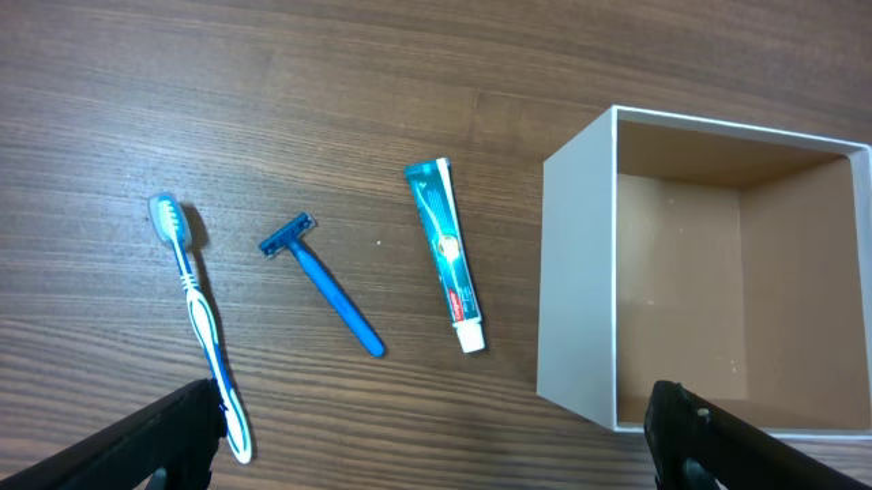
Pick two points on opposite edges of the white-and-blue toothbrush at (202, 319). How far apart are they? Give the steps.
Physical size ≈ 18.4 cm
Edge pixels: (159, 194), (251, 457)
Size in pixels = √((251 - 159)² + (457 - 194)²) = 279 px
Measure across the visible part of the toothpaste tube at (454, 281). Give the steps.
Physical size ≈ 14.3 cm
Edge pixels: (425, 162), (472, 349)
Size in pixels = √((472 - 425)² + (349 - 162)²) = 193 px
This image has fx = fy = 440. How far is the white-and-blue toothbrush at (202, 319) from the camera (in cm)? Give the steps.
Distance from the camera = focal length × physical size / size in pixels = 440 × 18.4 / 279 = 29.0 cm
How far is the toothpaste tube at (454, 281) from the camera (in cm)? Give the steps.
Distance from the camera = focal length × physical size / size in pixels = 440 × 14.3 / 193 = 32.6 cm
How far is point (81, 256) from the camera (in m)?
0.295
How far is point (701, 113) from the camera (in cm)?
39.3
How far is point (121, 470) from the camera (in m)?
0.066
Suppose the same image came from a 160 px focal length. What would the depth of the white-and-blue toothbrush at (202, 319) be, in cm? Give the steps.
Distance from the camera = focal length × physical size / size in pixels = 160 × 18.4 / 279 = 10.6 cm
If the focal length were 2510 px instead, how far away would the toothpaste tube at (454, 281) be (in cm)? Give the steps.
Distance from the camera = focal length × physical size / size in pixels = 2510 × 14.3 / 193 = 186.0 cm
